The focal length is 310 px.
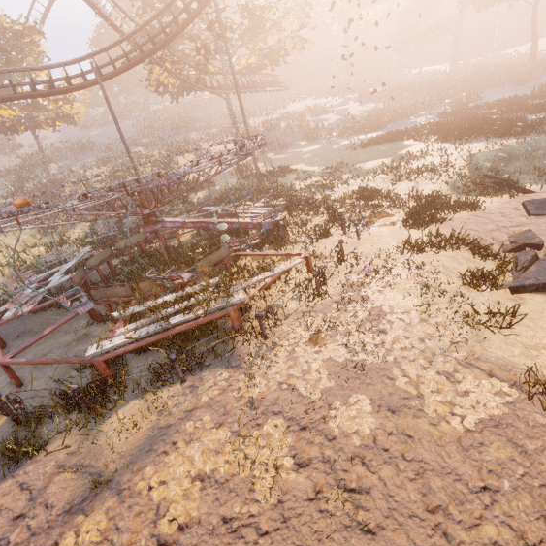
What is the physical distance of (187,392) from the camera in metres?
6.32

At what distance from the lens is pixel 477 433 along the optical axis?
4750 mm

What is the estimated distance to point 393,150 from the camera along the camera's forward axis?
21.0 meters

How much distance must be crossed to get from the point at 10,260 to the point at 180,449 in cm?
2230

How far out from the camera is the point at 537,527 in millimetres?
3723

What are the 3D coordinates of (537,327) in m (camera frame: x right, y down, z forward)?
(5.19, 1.06, 6.21)

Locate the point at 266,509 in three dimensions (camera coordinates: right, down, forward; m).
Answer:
(-0.09, 3.09, 4.19)

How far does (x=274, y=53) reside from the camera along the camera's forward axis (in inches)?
1057

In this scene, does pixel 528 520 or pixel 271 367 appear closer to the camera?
pixel 528 520

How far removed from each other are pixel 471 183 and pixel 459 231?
17.6ft

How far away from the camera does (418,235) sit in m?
10.1

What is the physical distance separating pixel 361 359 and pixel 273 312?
2652 mm

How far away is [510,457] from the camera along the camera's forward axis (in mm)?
4391

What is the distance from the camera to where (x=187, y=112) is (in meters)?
61.0

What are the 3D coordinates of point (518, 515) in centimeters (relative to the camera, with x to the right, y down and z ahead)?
(292, 288, 386)

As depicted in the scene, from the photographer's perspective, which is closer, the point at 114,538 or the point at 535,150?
the point at 114,538

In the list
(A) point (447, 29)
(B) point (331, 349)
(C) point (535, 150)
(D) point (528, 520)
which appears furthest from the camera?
(A) point (447, 29)

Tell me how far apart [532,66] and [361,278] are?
2081 inches

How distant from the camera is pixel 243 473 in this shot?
4635 mm

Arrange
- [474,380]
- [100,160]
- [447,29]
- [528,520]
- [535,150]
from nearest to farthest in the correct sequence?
1. [528,520]
2. [474,380]
3. [535,150]
4. [100,160]
5. [447,29]

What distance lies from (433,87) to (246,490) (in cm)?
5459

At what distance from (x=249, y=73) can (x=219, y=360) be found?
114ft
